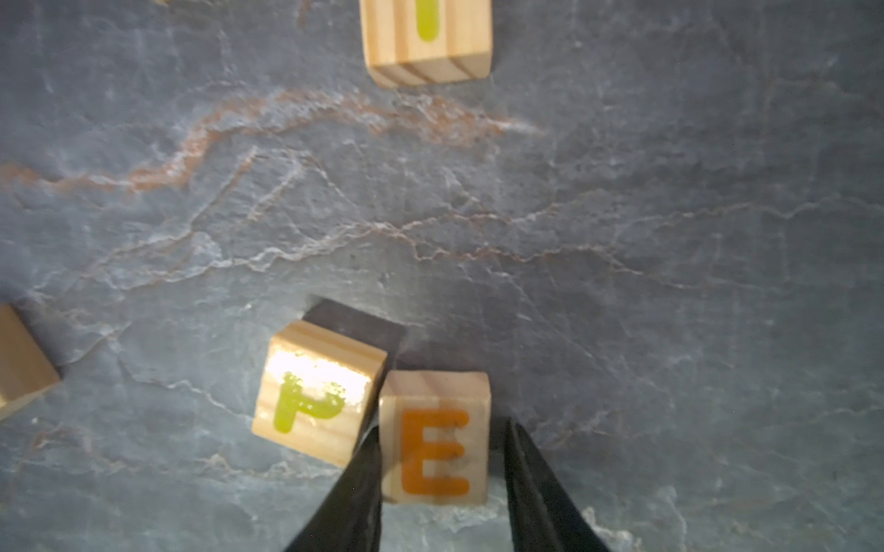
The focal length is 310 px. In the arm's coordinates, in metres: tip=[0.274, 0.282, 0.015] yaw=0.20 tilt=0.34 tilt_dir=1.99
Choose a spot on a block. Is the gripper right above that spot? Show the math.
Block: at (323, 369)
Going straight down, the gripper lands at: (444, 446)
Gap right in the picture ~ -0.032 m
Gap up in the picture ~ 0.027 m
Picture right, in the arm's axes = (cos(yaw), sin(yaw)) = (cos(0.20), sin(0.20)) = (0.980, 0.199)
Picture up, in the arm's axes = (-sin(yaw), cos(yaw)) = (-0.199, 0.980)
Move = gap right * picture right + gap up * picture up = -0.032 * (0.980, 0.199) + 0.027 * (-0.199, 0.980) = (-0.037, 0.020) m
Target = tip + move = (0.274, 0.282) + (-0.037, 0.020) = (0.237, 0.302) m
Distance to move = sqrt((-0.037)**2 + 0.020**2) = 0.042 m
Lined up (within 0.02 m)? 0.042 >= 0.02, so no
